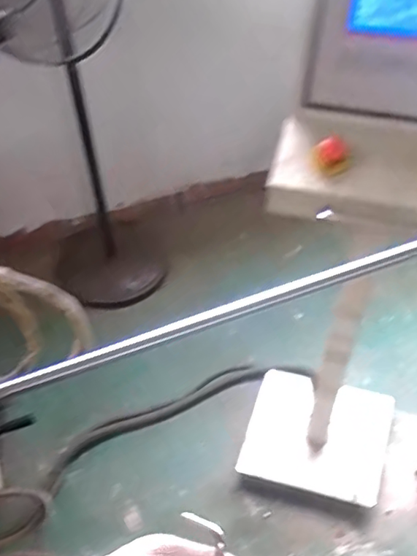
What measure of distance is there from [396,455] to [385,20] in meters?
1.186

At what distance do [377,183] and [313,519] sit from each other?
0.988 metres

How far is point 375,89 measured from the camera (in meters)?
0.896

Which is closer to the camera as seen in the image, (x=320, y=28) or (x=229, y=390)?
(x=320, y=28)

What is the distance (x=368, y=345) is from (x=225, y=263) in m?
0.606

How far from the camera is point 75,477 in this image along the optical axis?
5.113 ft

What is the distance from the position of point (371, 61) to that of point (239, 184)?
4.501 feet

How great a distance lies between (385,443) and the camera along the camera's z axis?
154.5cm

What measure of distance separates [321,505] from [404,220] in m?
0.918

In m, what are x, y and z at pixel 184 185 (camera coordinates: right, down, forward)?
(-0.093, -0.331, 2.204)

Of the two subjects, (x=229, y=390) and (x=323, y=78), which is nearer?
(x=323, y=78)

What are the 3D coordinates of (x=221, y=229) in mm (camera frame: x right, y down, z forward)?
(50, -164, 2137)

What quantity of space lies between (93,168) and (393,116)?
1.241 m

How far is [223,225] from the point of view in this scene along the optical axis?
84.47 inches

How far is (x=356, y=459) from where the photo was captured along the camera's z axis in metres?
1.502

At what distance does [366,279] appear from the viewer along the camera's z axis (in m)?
1.216

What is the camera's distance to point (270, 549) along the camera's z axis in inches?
54.51

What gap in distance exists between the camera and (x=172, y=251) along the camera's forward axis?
210.5cm

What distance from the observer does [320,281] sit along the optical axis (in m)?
0.686

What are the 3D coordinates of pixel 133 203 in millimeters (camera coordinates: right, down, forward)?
(-286, -261, 2167)
